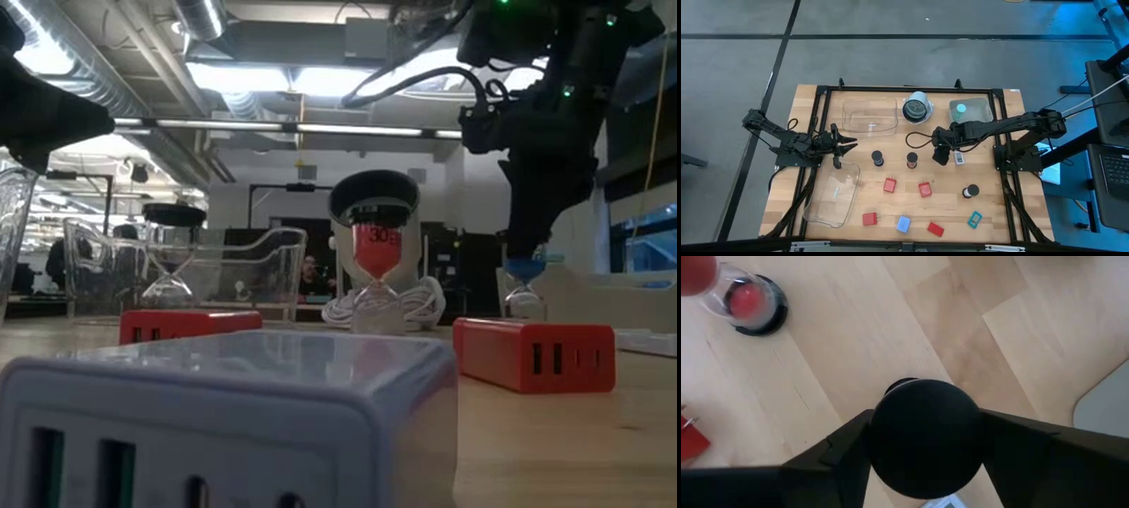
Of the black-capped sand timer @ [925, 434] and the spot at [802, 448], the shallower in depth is the black-capped sand timer @ [925, 434].
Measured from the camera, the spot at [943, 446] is 3 in away.
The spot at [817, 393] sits 7 in from the camera.
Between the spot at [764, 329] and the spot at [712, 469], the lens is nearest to the spot at [712, 469].
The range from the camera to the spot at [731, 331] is 7 in.
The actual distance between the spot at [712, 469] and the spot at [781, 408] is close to 6 in.
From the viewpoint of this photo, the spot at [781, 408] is 7 in away.
